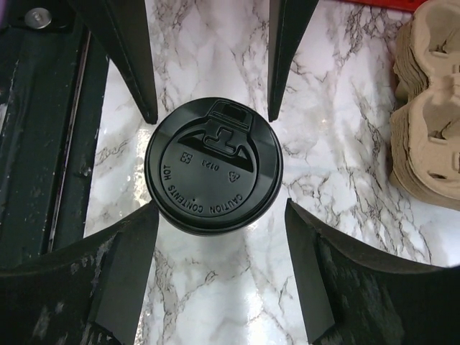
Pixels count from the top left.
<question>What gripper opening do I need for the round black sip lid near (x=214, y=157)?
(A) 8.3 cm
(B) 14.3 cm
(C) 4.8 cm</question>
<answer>(A)</answer>
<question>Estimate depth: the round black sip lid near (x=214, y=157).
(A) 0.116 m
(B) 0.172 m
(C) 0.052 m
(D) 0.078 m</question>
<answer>(B)</answer>
